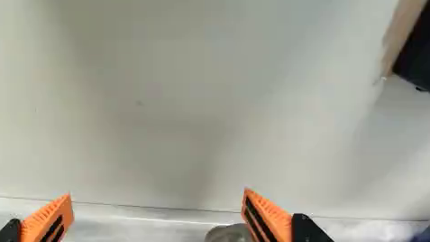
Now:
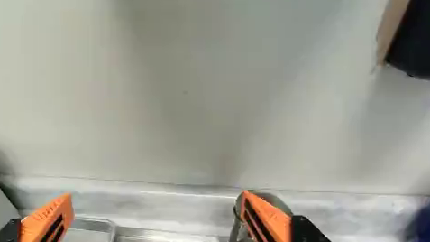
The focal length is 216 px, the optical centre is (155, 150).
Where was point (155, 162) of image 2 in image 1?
[111, 182]
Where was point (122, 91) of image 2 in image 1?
[56, 98]
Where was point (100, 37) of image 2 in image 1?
[14, 25]
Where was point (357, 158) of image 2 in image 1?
[347, 182]
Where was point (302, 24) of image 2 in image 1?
[289, 15]
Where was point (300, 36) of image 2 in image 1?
[286, 32]
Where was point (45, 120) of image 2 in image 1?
out of view
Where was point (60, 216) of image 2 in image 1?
on the gripper
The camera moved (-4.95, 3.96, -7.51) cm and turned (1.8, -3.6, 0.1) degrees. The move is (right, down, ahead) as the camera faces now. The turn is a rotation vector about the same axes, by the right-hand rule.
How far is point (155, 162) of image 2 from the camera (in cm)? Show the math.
Match in image 1: (111, 182)
Lens distortion: small
Corrected for the turn = (111, 182) rotated by (-1.8, 3.6, -0.1) degrees = (125, 189)
Shift in x = 125 - 155 = -30 px
Pixels from centre = 125 - 155 = -30 px
Depth = (focal length * move right - pixels from centre * move ahead) / shift = (216 * (-4.95) - (-30) * (-7.51)) / (-30) = (-1069.2 - 225.3) / (-30) = -1294.5 / (-30) = 43.1 cm
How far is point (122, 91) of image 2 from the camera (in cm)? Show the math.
Match in image 1: (56, 98)
Lens distortion: small
Corrected for the turn = (56, 98) rotated by (-1.8, 3.6, -0.1) degrees = (73, 107)
Shift in x = 73 - 122 = -49 px
Pixels from centre = 73 - 155 = -82 px
Depth = (focal length * move right - pixels from centre * move ahead) / shift = (216 * (-4.95) - (-82) * (-7.51)) / (-49) = (-1069.2 - 615.82) / (-49) = -1685.02 / (-49) = 34.4 cm
